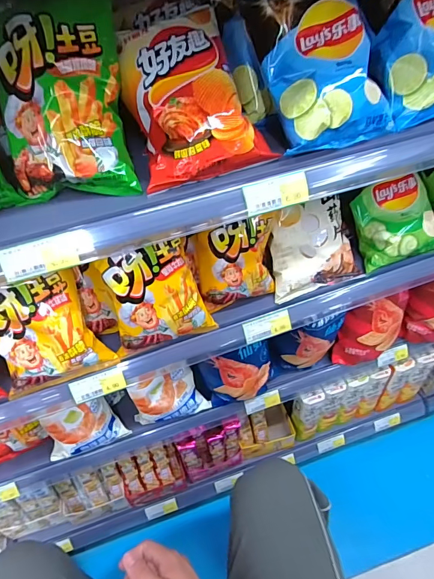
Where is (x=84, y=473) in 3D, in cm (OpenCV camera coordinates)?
(-31.7, 44.1, 85.6)

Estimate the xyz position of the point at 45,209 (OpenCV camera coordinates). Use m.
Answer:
(-0.217, -0.099, 0.472)

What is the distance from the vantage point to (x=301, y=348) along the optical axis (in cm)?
78.5

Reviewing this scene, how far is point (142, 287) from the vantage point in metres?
0.527

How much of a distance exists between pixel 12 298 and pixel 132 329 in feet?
0.537

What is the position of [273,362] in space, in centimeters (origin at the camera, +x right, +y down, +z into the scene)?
(12.6, 16.5, 84.9)

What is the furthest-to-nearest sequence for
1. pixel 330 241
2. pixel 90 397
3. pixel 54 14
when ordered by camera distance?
pixel 330 241
pixel 90 397
pixel 54 14

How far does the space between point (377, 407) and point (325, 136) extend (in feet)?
2.942

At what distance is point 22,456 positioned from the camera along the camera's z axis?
0.782m

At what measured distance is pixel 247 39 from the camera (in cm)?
51.7

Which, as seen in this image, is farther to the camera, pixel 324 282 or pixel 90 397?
pixel 324 282

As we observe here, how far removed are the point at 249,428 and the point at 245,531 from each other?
1.437 ft

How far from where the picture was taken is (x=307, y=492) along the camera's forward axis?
59.5 centimetres

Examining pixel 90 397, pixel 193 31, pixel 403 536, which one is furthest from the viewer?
pixel 403 536

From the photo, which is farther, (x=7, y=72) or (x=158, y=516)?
(x=158, y=516)

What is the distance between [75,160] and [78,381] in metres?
0.326

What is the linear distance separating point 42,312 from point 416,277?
689 mm

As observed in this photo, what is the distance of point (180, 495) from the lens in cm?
97.2

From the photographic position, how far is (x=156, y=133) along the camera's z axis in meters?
0.473

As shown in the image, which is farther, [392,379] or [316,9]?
[392,379]

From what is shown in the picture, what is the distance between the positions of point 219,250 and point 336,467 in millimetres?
1400

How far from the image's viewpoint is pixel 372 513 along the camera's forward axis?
5.144 ft

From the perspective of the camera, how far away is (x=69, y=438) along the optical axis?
693 mm
